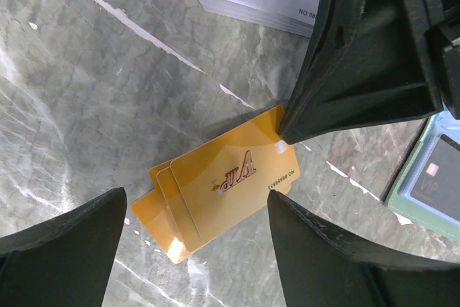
width check, the orange-gold credit card at (226, 173) vs 30 millimetres: is it wider
Answer: yes
